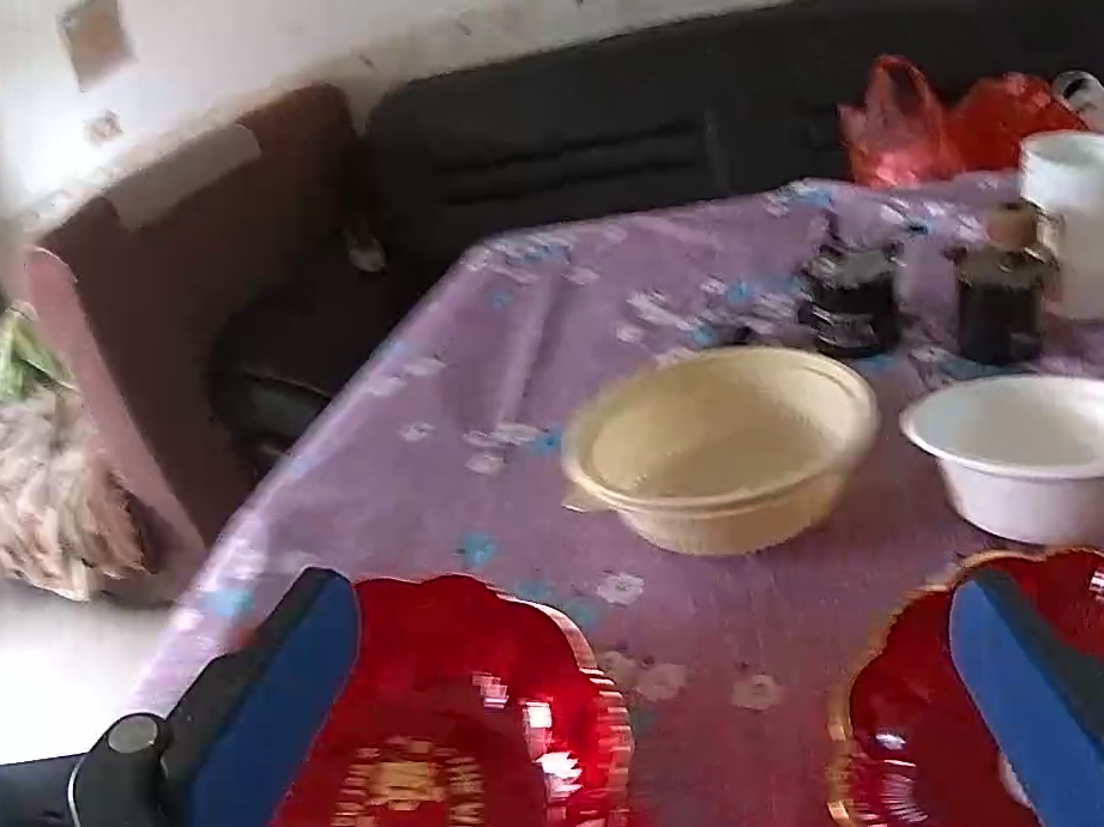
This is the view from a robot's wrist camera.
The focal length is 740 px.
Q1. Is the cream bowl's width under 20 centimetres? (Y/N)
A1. Y

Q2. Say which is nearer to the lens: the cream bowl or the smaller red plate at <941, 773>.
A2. The smaller red plate

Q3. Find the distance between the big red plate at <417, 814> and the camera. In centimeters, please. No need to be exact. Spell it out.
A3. Twenty-four centimetres

